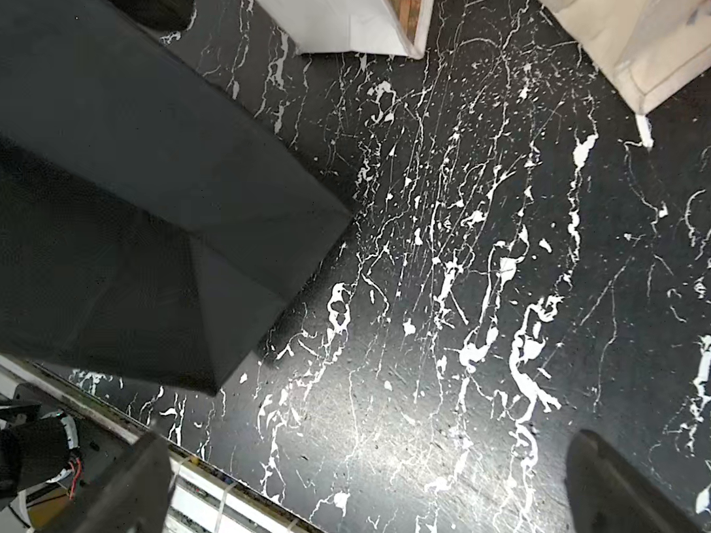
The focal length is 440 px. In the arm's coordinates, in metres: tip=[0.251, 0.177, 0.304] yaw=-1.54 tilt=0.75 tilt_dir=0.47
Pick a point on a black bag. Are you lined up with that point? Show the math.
Black bag: at (33, 146)
Going straight down, the gripper lands at: (503, 341)
Gap right in the picture ~ -0.199 m
Gap up in the picture ~ 0.099 m
Picture right, in the arm's axes = (cos(yaw), sin(yaw)) = (cos(-1.54), sin(-1.54)) = (0.031, -1.000)
Picture up, in the arm's axes = (-sin(yaw), cos(yaw)) = (1.000, 0.031)
Move = gap right * picture right + gap up * picture up = -0.199 * (0.031, -1.000) + 0.099 * (1.000, 0.031) = (0.093, 0.202) m
Target = tip + move = (0.251, 0.177) + (0.093, 0.202) = (0.344, 0.379) m
Length of the move = sqrt(0.093**2 + 0.202**2) = 0.222 m
Lined up (within 0.02 m)? 0.222 >= 0.02, so no
